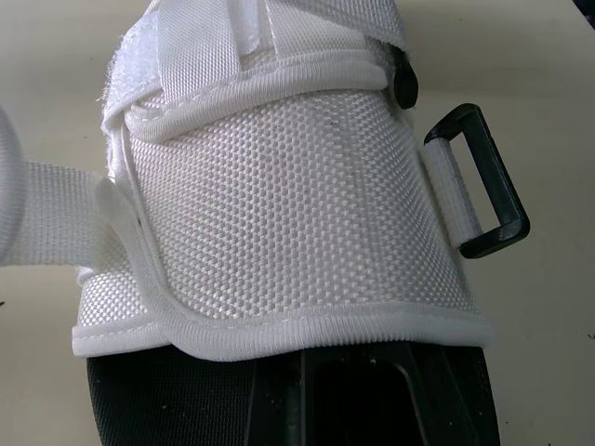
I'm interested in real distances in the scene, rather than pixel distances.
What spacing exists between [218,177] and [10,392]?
9.5 cm

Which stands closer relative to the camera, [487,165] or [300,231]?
[300,231]

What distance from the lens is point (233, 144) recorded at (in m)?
0.072

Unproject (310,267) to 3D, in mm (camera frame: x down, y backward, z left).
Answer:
(8, -65, -2)

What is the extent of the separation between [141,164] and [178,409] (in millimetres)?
56

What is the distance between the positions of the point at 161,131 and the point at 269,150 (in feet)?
0.091

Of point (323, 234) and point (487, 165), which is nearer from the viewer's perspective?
point (323, 234)

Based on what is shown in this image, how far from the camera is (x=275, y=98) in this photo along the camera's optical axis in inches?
2.77

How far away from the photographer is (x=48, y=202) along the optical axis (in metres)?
0.074

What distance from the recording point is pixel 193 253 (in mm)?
72

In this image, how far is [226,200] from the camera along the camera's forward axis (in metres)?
0.073

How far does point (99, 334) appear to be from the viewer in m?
0.078

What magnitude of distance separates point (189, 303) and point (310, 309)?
24 millimetres

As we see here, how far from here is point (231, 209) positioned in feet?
0.237

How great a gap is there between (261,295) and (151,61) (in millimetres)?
63

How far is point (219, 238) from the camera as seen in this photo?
0.234ft

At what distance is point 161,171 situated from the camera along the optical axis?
8.2cm

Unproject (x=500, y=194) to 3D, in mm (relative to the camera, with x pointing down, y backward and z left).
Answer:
(-7, -91, -51)

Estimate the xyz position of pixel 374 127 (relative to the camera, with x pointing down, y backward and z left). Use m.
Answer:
(-0.020, -0.078, -0.016)

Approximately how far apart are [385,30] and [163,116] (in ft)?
0.176
